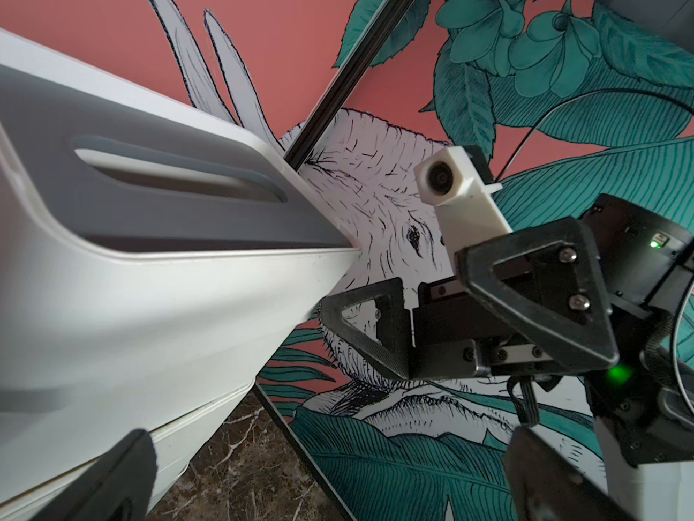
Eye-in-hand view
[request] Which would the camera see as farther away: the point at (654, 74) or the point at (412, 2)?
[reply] The point at (412, 2).
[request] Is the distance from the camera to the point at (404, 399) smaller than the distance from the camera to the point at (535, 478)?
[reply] Nope.
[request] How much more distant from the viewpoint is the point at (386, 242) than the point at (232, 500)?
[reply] 13.4 centimeters.
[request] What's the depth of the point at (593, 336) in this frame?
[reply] 15.6 centimeters.
